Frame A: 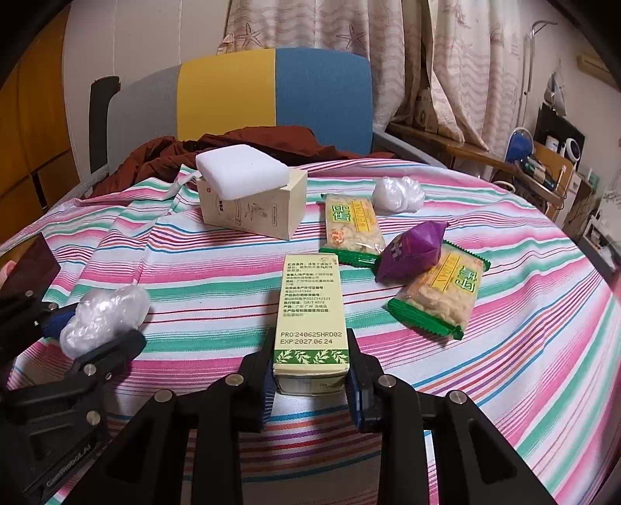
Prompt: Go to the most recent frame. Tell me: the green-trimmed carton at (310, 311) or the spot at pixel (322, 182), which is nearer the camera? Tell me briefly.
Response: Looks like the green-trimmed carton at (310, 311).

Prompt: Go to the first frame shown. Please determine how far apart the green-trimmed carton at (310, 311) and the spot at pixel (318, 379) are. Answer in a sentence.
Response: I get 0.030 m.

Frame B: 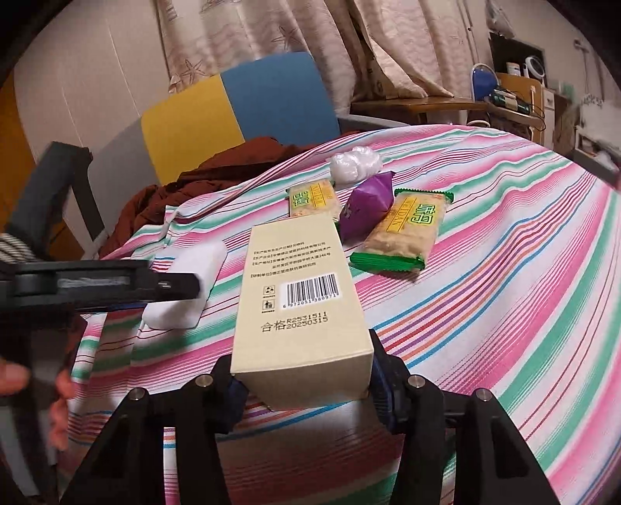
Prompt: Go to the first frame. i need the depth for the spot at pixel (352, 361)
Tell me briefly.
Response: Approximately 0.089 m.

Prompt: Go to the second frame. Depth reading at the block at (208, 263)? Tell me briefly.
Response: Approximately 0.202 m.

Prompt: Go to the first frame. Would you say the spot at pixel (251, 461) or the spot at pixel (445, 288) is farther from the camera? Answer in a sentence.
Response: That would be the spot at pixel (445, 288).

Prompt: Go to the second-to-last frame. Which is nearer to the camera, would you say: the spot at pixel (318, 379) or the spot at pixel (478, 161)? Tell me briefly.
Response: The spot at pixel (318, 379), I think.

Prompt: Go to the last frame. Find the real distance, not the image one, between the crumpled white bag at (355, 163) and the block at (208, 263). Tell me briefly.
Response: About 0.199 m, straight-line.

